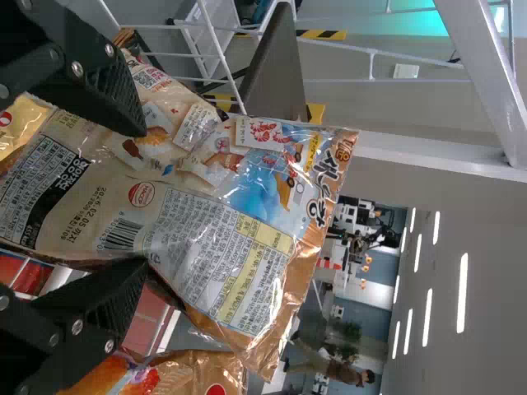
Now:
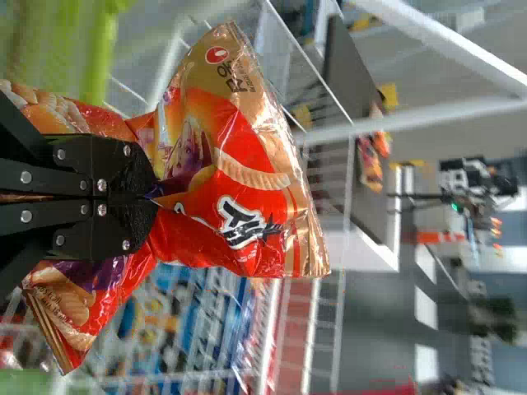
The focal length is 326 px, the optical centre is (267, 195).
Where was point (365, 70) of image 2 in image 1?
[298, 77]
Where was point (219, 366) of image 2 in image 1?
out of view
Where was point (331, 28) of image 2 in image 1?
[275, 13]
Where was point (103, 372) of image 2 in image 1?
out of view
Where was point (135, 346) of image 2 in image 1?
out of view
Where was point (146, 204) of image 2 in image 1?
moved
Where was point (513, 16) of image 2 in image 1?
[439, 81]
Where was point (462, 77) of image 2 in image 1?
[383, 121]
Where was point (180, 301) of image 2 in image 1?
out of view
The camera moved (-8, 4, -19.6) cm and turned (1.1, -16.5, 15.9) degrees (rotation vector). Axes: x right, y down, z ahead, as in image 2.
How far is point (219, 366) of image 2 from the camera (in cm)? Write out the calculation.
Same point in image 1: out of view, so can't triangulate
Estimated depth ≈ 39.5 cm
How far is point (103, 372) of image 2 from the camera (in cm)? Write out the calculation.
Same point in image 1: out of view, so can't triangulate
Estimated depth ≈ 40.8 cm
